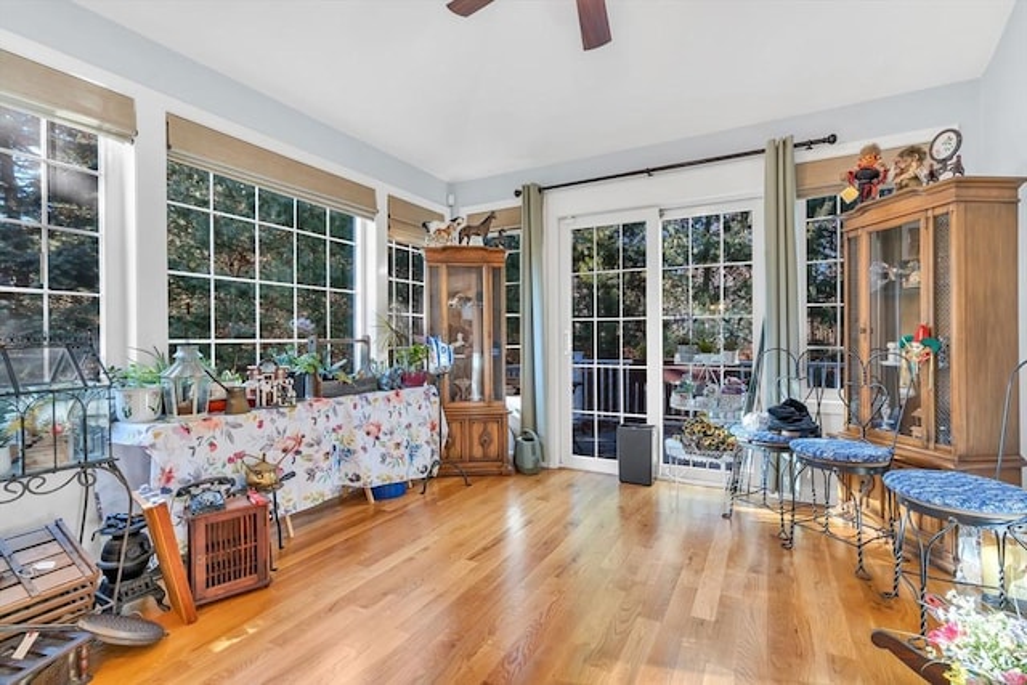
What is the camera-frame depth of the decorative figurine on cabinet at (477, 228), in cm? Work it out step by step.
Edges: (458, 237), (496, 218)
Physical size parallel to the image plane ~ 37.8 cm
Size in pixels = sqrt((496 - 458)**2 + (237 - 218)**2) = 42 px
Focal length ~ 490 px
Depth = focal length * physical size / size in pixels = 490 * 37.8 / 42 = 441.0 cm
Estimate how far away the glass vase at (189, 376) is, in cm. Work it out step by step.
Edges: (185, 345), (185, 415)
Physical size parallel to the image plane ~ 34.7 cm
Size in pixels = 415 - 345 = 70 px
Depth = focal length * physical size / size in pixels = 490 * 34.7 / 70 = 242.9 cm
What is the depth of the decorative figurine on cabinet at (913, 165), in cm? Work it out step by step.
Edges: (910, 145), (910, 188)
Physical size parallel to the image plane ~ 23.1 cm
Size in pixels = 188 - 145 = 43 px
Depth = focal length * physical size / size in pixels = 490 * 23.1 / 43 = 263.2 cm
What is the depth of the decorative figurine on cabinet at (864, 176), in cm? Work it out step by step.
Edges: (877, 144), (846, 203)
Physical size parallel to the image plane ~ 39.5 cm
Size in pixels = sqrt((877 - 846)**2 + (203 - 144)**2) = 67 px
Depth = focal length * physical size / size in pixels = 490 * 39.5 / 67 = 288.9 cm
